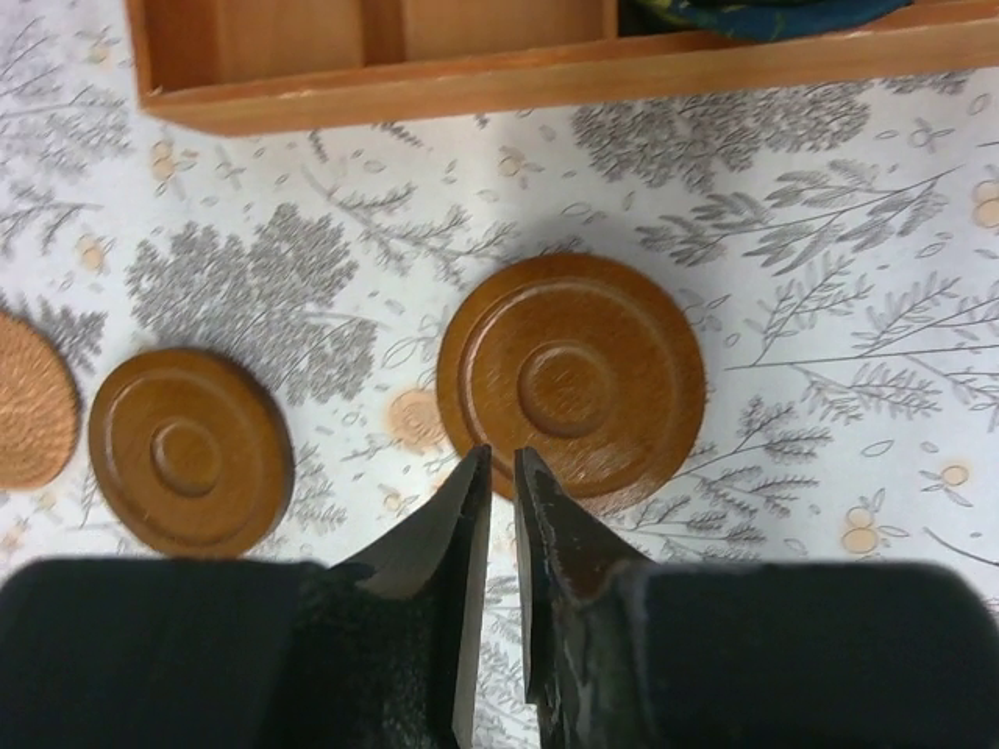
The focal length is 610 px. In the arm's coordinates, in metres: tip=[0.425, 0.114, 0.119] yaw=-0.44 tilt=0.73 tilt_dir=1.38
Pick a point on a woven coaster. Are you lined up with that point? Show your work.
Woven coaster: pixel (39, 406)
Spot straight below the gripper: (560, 383)
Error right in the image ≈ -0.268 m
Error up in the image ≈ -0.022 m
Image right, in the arm's axes = (cos(yaw), sin(yaw)) = (cos(-0.44), sin(-0.44)) = (0.905, -0.426)
Image up, in the arm's axes = (-sin(yaw), cos(yaw)) = (0.426, 0.905)
Move = error right · image right + error up · image up = -0.268 · (0.905, -0.426) + (-0.022) · (0.426, 0.905) = (-0.252, 0.094) m
Goal = tip + move = (0.425, 0.114) + (-0.252, 0.094) = (0.173, 0.208) m
Length of the move = √((-0.252)² + 0.094²) = 0.269 m
Lined up (within 0.02 m)? 0.269 ≥ 0.02, so no
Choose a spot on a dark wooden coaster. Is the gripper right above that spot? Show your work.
Dark wooden coaster: pixel (570, 359)
Spot straight below the gripper: (560, 383)
Error right in the image ≈ 0.003 m
Error up in the image ≈ 0.009 m
Image right, in the arm's axes = (cos(yaw), sin(yaw)) = (cos(-0.44), sin(-0.44)) = (0.905, -0.426)
Image up, in the arm's axes = (-sin(yaw), cos(yaw)) = (0.426, 0.905)
Move = error right · image right + error up · image up = 0.003 · (0.905, -0.426) + 0.009 · (0.426, 0.905) = (0.007, 0.007) m
Goal = tip + move = (0.425, 0.114) + (0.007, 0.007) = (0.432, 0.121) m
Length of the move = √(0.007² + 0.007²) = 0.010 m
Lined up (within 0.02 m)? 0.010 < 0.02, so yes
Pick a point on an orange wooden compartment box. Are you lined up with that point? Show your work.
Orange wooden compartment box: pixel (223, 66)
Spot straight below the gripper: (560, 383)
Error right in the image ≈ -0.145 m
Error up in the image ≈ 0.131 m
Image right, in the arm's axes = (cos(yaw), sin(yaw)) = (cos(-0.44), sin(-0.44)) = (0.905, -0.426)
Image up, in the arm's axes = (-sin(yaw), cos(yaw)) = (0.426, 0.905)
Move = error right · image right + error up · image up = -0.145 · (0.905, -0.426) + 0.131 · (0.426, 0.905) = (-0.075, 0.180) m
Goal = tip + move = (0.425, 0.114) + (-0.075, 0.180) = (0.350, 0.294) m
Length of the move = √((-0.075)² + 0.180²) = 0.195 m
Lined up (within 0.02 m)? 0.195 ≥ 0.02, so no
